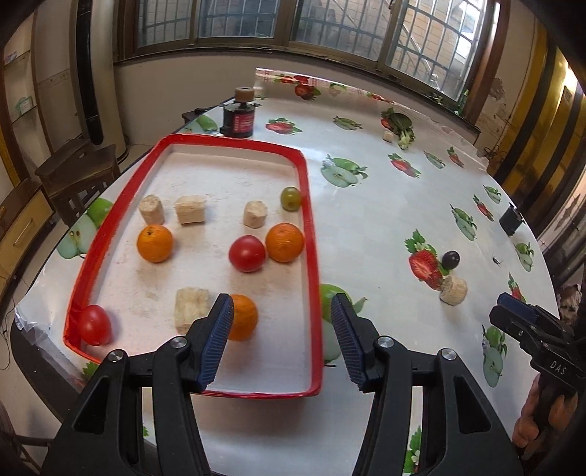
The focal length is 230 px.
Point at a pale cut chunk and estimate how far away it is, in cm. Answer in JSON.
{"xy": [192, 306], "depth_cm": 14.9}
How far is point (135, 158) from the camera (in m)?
1.57
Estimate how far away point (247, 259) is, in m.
0.19
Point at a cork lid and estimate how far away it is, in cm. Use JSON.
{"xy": [243, 95], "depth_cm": 31.6}
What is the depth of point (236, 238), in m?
0.23
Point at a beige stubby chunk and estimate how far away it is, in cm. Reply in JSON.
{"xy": [255, 210], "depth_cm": 23.0}
